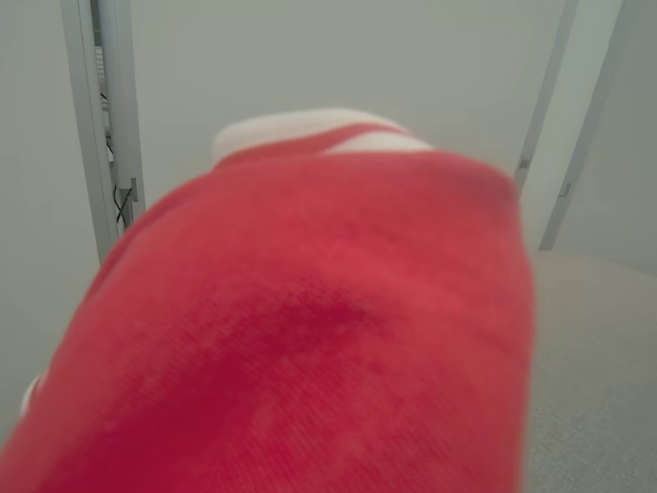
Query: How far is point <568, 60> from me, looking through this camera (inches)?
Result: 36.6in
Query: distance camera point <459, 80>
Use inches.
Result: 34.8in
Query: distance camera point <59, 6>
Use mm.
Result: 386mm
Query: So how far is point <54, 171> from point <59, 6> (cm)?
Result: 18.9cm
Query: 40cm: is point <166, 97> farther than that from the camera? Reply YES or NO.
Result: YES
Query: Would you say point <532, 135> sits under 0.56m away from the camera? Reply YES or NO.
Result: NO
